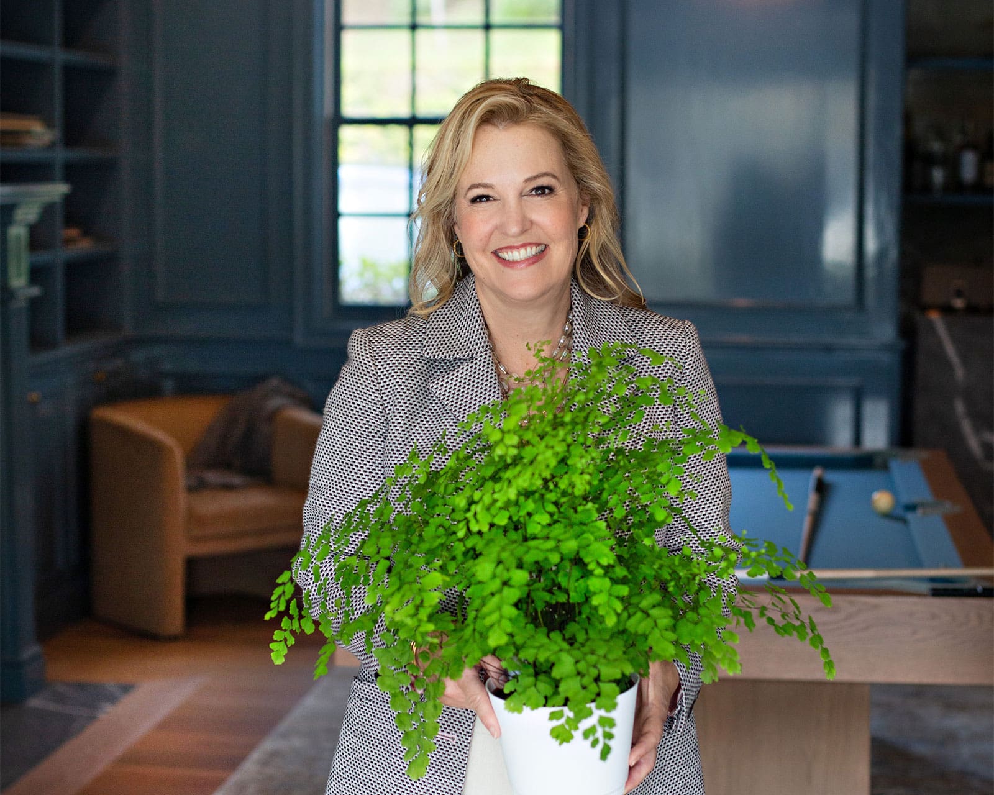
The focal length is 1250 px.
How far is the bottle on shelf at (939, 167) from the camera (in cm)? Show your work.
Opposite edges: (937, 131), (937, 195)
Actual size ≈ 27.8 cm
Size in pixels = 195 - 131 = 64 px
Distance = focal length * actual size / size in pixels = 1250 * 27.8 / 64 = 543.0 cm
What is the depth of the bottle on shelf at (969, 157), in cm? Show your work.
Opposite edges: (966, 123), (966, 191)
Actual size ≈ 29.7 cm
Size in pixels = 191 - 123 = 68 px
Distance = focal length * actual size / size in pixels = 1250 * 29.7 / 68 = 546.0 cm
